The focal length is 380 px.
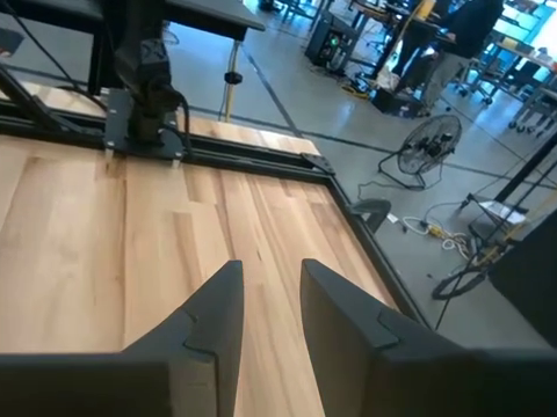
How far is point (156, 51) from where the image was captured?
51.1cm

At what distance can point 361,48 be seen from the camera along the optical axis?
5.048 meters

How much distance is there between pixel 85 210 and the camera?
46.9 cm

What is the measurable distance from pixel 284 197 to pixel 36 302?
42.9 cm

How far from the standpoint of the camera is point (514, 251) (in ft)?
7.708

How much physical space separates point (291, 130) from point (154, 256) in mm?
2800

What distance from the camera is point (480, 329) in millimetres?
2051

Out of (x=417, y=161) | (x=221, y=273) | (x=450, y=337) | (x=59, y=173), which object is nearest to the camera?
(x=221, y=273)

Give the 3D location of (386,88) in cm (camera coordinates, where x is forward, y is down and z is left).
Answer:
(450.7, -139.3, -124.1)

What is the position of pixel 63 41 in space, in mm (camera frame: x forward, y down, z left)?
(2648, -1255, 1607)

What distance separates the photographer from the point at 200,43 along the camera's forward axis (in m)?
3.959

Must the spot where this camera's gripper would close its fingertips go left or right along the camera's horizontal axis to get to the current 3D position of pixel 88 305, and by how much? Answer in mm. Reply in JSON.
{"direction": "left", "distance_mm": 197}

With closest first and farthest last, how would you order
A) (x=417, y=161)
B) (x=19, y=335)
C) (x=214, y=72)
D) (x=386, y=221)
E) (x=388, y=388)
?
1. (x=388, y=388)
2. (x=19, y=335)
3. (x=386, y=221)
4. (x=417, y=161)
5. (x=214, y=72)

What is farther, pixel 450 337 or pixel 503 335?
pixel 503 335

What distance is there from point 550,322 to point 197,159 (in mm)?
2323

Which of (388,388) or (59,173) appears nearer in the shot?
(388,388)

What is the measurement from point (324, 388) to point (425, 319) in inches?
20.32

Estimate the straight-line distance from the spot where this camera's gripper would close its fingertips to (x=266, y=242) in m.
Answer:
0.458

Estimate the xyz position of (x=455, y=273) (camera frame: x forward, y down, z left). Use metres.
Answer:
(2.360, 0.393, -1.050)

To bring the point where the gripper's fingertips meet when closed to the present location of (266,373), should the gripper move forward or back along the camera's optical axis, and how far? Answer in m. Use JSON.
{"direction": "forward", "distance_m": 0.289}

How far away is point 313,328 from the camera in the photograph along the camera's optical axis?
3.69 inches

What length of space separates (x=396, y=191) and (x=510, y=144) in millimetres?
3263

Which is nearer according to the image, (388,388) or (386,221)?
(388,388)

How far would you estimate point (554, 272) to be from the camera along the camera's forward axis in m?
2.176

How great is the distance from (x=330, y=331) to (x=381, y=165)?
3.268 m

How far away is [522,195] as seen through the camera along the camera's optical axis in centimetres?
354.2

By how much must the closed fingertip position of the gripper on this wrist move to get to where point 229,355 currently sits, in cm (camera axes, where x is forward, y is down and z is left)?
(-4.2, 0.8, 0.8)
